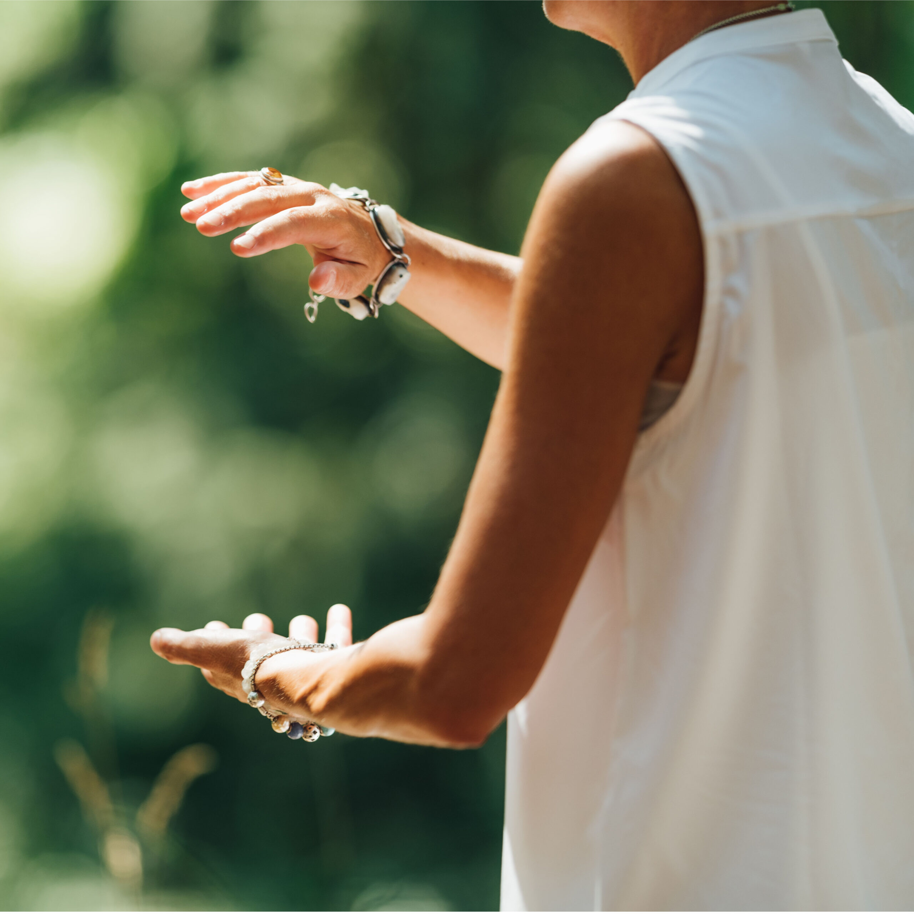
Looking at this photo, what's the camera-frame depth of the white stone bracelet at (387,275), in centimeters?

88.6 centimetres

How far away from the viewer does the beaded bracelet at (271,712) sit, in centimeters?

71.9 centimetres

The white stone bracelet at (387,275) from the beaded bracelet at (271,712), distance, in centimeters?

29.9 centimetres

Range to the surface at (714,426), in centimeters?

59.3 centimetres

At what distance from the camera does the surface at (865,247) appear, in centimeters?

61.5 centimetres

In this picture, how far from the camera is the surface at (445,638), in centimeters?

57.9 centimetres

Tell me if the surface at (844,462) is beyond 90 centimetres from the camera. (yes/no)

No

